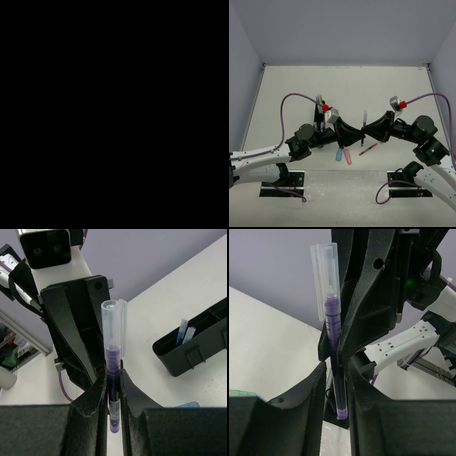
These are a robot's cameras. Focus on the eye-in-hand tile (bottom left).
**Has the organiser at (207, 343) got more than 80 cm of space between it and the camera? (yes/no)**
No.

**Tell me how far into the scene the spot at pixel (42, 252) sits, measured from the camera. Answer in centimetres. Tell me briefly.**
Estimated at 16.5 cm.

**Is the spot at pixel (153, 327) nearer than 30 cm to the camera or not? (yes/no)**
No.

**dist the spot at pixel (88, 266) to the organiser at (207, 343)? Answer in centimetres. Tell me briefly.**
Looks like 51.7 cm.

